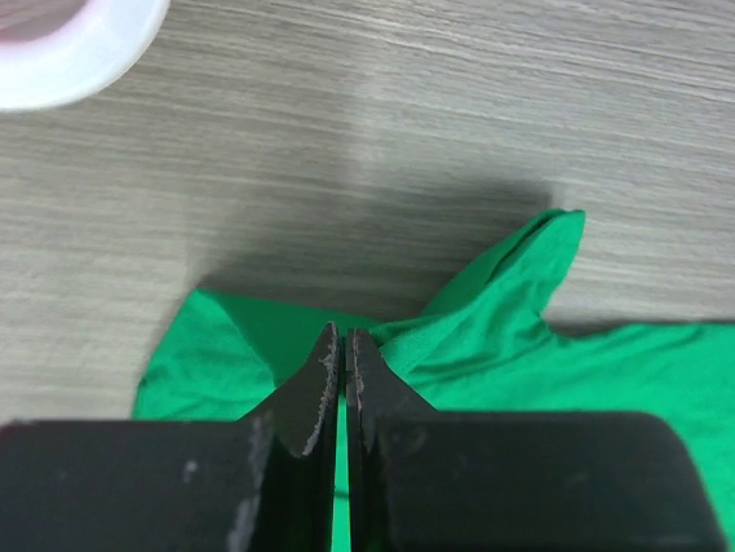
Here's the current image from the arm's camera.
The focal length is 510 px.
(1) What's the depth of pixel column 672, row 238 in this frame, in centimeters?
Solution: About 26.6 cm
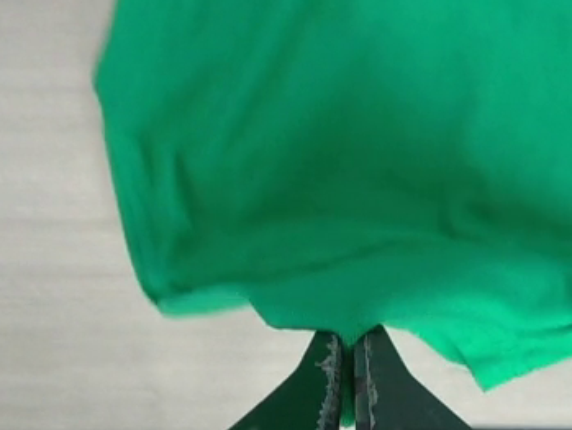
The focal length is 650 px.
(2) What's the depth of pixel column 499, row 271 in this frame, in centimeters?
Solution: About 31.7 cm
